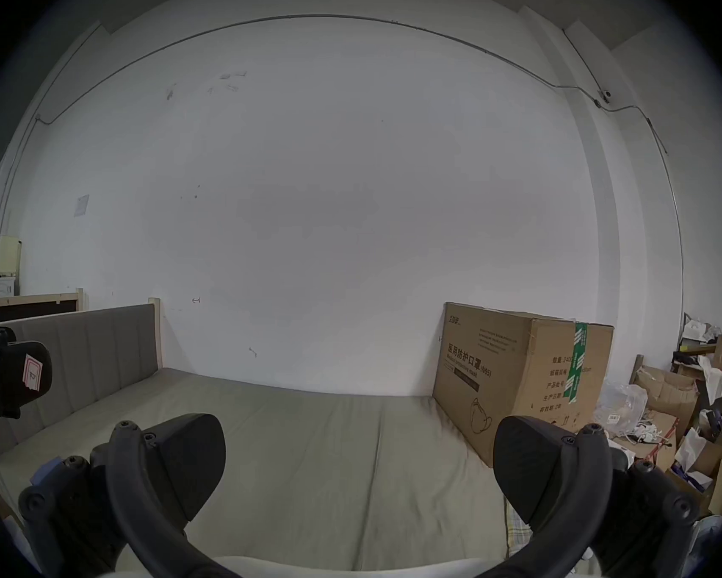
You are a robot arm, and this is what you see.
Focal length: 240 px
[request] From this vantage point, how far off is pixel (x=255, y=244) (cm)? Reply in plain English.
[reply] Pixel (x=255, y=244) has a depth from the camera of 105.9cm.
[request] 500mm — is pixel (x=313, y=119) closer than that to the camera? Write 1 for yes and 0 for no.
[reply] 0
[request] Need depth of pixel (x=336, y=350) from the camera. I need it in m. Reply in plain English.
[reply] Pixel (x=336, y=350) is at a depth of 1.094m.
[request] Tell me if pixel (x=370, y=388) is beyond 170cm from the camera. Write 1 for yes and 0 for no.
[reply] 0
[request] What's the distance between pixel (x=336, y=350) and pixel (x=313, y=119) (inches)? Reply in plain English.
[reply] distance from pixel (x=336, y=350) to pixel (x=313, y=119) is roughly 47.6in
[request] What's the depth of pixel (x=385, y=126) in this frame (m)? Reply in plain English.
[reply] The estimated depth of pixel (x=385, y=126) from the camera is 1.105m.
